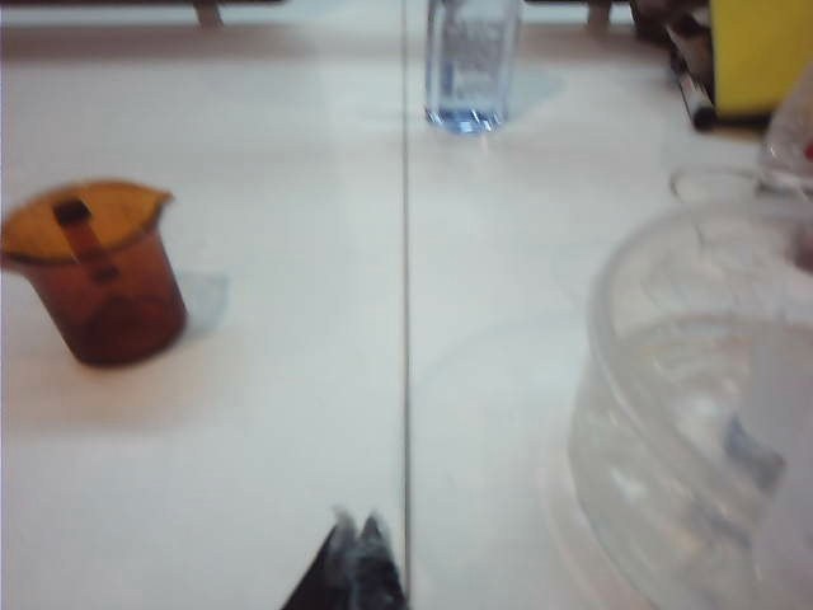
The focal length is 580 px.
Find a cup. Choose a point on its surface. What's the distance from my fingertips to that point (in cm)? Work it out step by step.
Where the fingertips would meet: at (359, 528), depth ≈ 9.6 cm
Cup: at (94, 268), depth ≈ 21.0 cm
Forward = object depth - fingertip depth = 21.0 - 9.6 = 11.4 cm
Right of the fingertips ≈ -10.6 cm
Down from the fingertips ≈ -5.0 cm
Straight-line distance = sqrt(forward^2 + right^2 + down^2) = sqrt(11.4^2 + (-10.6)^2 + (-5.0)^2) = 16.3 cm
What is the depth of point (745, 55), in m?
0.39
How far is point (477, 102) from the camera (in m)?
0.39
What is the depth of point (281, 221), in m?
0.33
